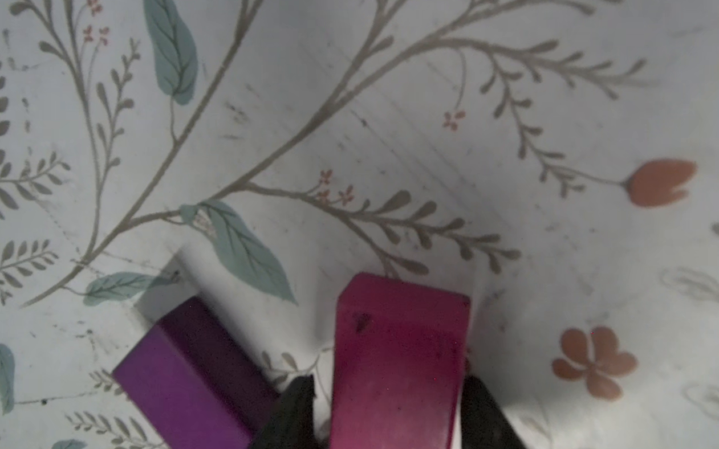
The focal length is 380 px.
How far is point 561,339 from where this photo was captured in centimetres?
8.6

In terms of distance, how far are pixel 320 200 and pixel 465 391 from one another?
0.178 ft

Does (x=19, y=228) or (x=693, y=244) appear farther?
(x=19, y=228)

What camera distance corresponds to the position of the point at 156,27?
0.322 feet

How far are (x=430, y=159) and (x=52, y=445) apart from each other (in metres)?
0.185

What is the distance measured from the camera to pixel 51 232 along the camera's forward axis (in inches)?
5.30

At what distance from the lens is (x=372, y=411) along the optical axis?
90 mm

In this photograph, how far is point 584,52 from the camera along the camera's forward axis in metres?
0.067

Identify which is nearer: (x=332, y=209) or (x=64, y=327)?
(x=332, y=209)

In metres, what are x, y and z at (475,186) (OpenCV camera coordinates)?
(0.026, -0.008, 0.082)

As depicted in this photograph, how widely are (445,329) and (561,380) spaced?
3.3 cm

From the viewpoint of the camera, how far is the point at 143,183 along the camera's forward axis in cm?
11.5

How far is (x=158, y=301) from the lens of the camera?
127 millimetres

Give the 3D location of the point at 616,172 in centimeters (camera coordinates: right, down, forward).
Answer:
(5.1, -1.0, 7.2)

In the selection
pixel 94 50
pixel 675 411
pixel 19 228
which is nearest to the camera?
pixel 675 411

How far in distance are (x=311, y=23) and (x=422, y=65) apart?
2.7cm

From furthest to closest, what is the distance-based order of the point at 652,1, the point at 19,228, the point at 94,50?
the point at 19,228 > the point at 94,50 > the point at 652,1

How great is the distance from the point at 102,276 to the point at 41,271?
27mm

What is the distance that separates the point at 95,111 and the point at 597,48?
0.422 feet

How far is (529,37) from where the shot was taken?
0.070m

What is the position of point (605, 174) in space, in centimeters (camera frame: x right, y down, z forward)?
(4.9, -1.0, 7.2)

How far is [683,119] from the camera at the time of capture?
0.213ft
